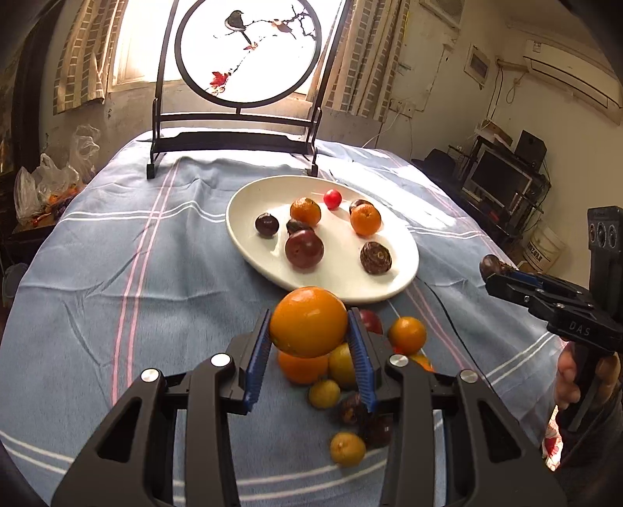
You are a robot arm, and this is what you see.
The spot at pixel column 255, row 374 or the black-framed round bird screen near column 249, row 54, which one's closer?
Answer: spot at pixel column 255, row 374
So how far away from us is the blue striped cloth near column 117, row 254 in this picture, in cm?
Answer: 21.3
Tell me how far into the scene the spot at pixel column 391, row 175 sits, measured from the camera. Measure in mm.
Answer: 651
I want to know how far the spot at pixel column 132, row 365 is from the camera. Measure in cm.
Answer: 14.1
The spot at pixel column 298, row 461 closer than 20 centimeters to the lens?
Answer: yep
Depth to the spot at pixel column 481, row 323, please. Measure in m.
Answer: 0.267
